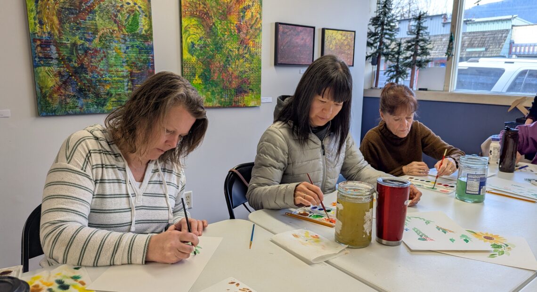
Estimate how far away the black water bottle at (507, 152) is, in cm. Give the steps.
Edge pixels: (511, 128), (506, 172)
Real size across the line of sight ≈ 23.5 cm
Size in pixels = √((511 - 506)² + (172 - 128)²) = 44 px
Focal length ≈ 350 px
Distance from the camera = focal length · real size / size in pixels = 350 · 23.5 / 44 = 186.9 cm
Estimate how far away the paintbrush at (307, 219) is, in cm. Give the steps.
Edge pixels: (285, 213), (334, 225)
Real size across the line of sight ≈ 17.1 cm
Size in pixels = √((334 - 285)² + (225 - 213)²) = 50 px
Distance from the camera = focal length · real size / size in pixels = 350 · 17.1 / 50 = 119.7 cm
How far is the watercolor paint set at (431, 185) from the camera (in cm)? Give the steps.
Edge pixels: (403, 177), (455, 189)
Real size across the line of sight ≈ 24.8 cm
Size in pixels = √((455 - 403)² + (189 - 177)²) = 53 px
Distance from the camera = focal length · real size / size in pixels = 350 · 24.8 / 53 = 163.8 cm
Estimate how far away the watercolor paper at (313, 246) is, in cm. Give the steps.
Edge pixels: (270, 238), (346, 247)
Real size across the line of sight ≈ 21.3 cm
Size in pixels = √((346 - 270)² + (247 - 238)²) = 77 px
Distance from the camera = focal length · real size / size in pixels = 350 · 21.3 / 77 = 96.8 cm
